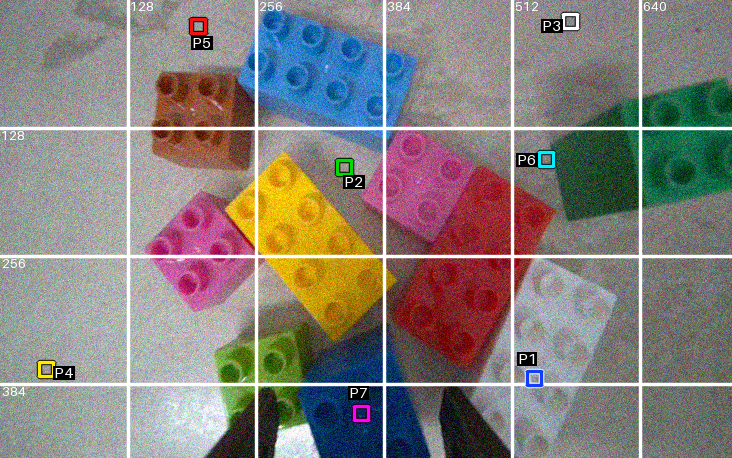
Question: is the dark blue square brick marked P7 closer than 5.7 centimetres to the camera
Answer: nope

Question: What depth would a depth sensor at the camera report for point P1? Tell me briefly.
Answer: 11 centimetres, roughly.

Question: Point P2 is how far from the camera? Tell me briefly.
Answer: Close to 14 centimetres.

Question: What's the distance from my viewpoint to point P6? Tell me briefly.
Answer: It's roughly 13 centimetres from the lens.

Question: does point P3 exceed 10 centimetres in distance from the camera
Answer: yep

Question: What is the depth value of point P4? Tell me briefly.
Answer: Around 13 centimetres.

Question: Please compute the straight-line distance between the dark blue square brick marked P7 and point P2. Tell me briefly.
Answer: Around 9 centimetres.

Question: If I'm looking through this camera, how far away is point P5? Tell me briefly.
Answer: It's 14 centimetres away.

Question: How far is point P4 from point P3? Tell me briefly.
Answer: 28 centimetres or so.

